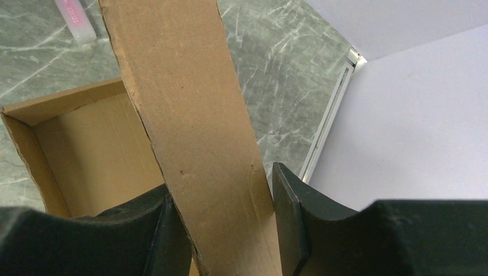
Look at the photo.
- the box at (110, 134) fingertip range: 23.5 cm.
